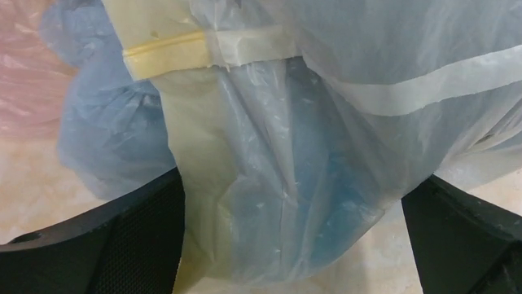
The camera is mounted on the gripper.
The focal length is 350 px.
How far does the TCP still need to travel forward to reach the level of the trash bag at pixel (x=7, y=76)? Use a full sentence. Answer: The forward distance from the fingertips along the gripper's pointing direction to the trash bag at pixel (x=7, y=76) is 2.3 inches.
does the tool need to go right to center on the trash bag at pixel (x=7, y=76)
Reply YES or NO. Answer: NO.
